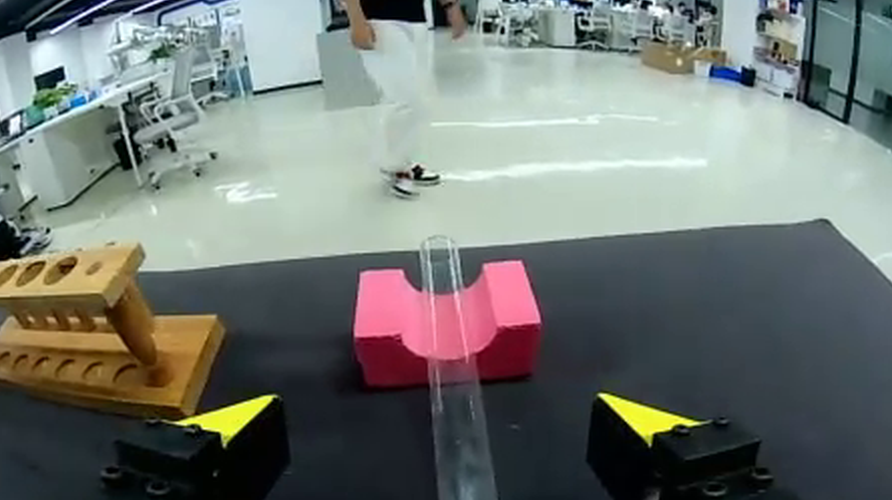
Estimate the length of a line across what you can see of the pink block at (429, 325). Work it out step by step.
True span ≈ 7.9 cm
Opposite edges: (354, 331), (540, 317)
Span in the image = sqrt((540 - 354)^2 + (331 - 317)^2) = 187 px
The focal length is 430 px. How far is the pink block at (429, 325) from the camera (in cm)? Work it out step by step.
Distance from the camera = focal length * true span / span in the image = 430 * 7.9 / 187 = 18.2 cm
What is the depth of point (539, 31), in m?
5.620
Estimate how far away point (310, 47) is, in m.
4.227
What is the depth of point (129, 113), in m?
2.488
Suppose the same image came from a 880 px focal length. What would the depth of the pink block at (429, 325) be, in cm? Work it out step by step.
Distance from the camera = focal length * true span / span in the image = 880 * 7.9 / 187 = 37.2 cm
